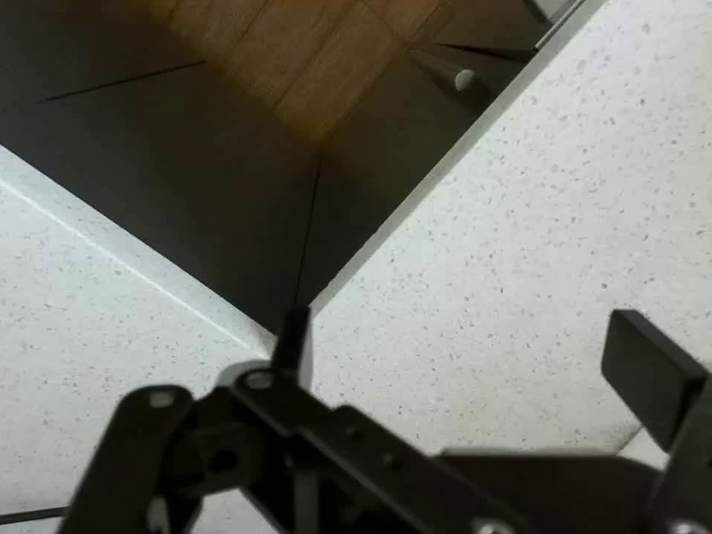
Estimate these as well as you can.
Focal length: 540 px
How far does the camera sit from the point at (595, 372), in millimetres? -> 391 mm
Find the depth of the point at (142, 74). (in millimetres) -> 752 mm
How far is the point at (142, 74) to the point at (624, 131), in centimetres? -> 65.3 cm
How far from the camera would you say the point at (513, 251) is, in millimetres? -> 351 mm
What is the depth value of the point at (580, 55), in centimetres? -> 30.2 cm
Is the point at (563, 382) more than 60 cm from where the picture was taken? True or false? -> false
